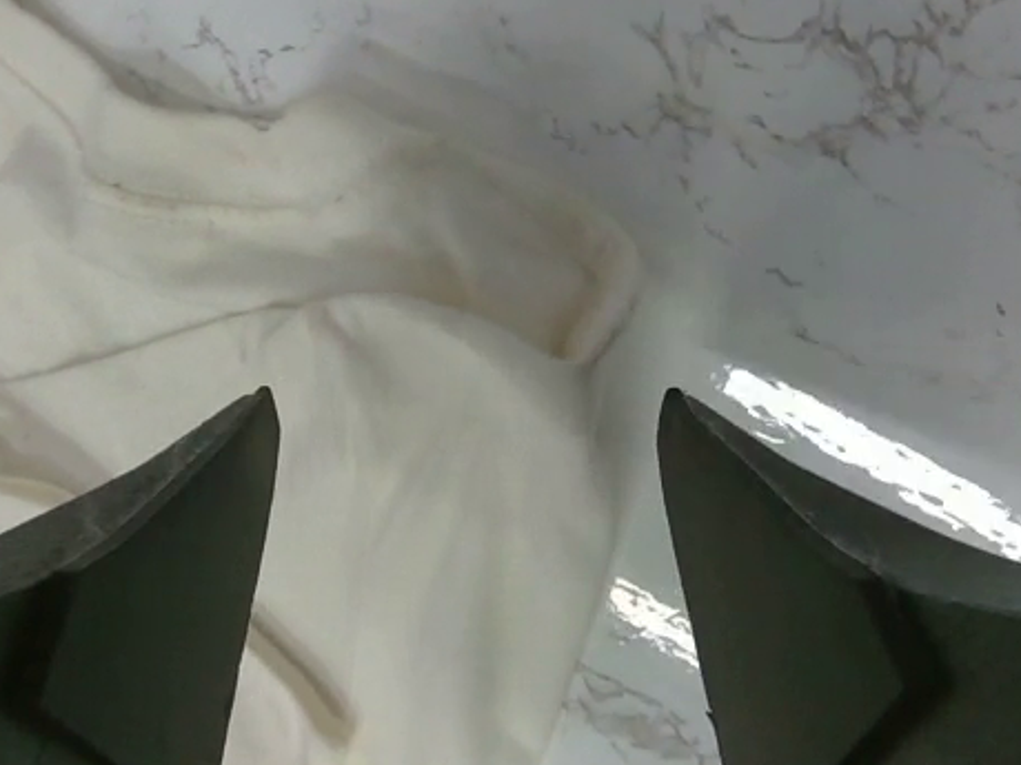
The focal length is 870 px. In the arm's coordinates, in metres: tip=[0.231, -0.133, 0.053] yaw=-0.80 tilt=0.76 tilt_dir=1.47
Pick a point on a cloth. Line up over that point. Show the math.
Cloth: at (41, 269)
Going straight down, the gripper lands at: (563, 346)
Gap right in the picture: about -0.175 m
Gap up in the picture: about -0.007 m, after correcting for the viewing angle (in raw pixels, the point is above the landing spot)
Picture right, in the arm's axes = (cos(yaw), sin(yaw)) = (cos(-0.80), sin(-0.80)) = (0.697, -0.717)
Picture up, in the arm's axes = (-sin(yaw), cos(yaw)) = (0.717, 0.697)
Move = gap right * picture right + gap up * picture up = -0.175 * (0.697, -0.717) + (-0.007) * (0.717, 0.697) = (-0.127, 0.121) m
New position = tip + move = (0.231, -0.133) + (-0.127, 0.121) = (0.104, -0.012) m
Distance to move = sqrt((-0.127)^2 + 0.121^2) = 0.175 m
Already lined up (within 0.02 m)? 0.175 >= 0.02, so no
